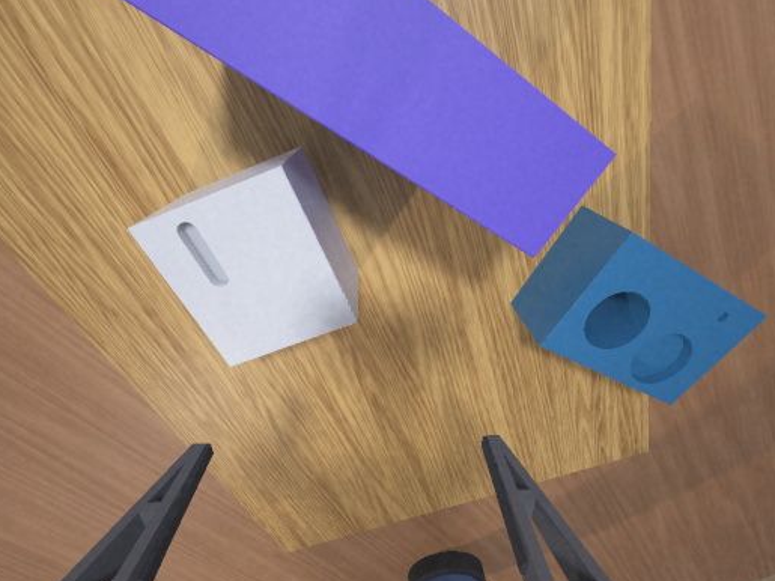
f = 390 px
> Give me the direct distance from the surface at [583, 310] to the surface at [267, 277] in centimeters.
17.5 cm
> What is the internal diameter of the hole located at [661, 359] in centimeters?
3.9 cm
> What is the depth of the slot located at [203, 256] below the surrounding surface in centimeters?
0.8 cm
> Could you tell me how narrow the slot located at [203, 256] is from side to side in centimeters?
0.9 cm
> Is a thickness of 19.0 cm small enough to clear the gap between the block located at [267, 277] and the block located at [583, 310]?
No
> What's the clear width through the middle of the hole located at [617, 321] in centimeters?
3.9 cm
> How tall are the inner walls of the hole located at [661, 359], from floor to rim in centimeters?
0.8 cm
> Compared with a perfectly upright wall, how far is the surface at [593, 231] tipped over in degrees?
0 degrees
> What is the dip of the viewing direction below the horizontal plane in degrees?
64 degrees
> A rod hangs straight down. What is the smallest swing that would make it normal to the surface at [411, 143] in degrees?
0 degrees
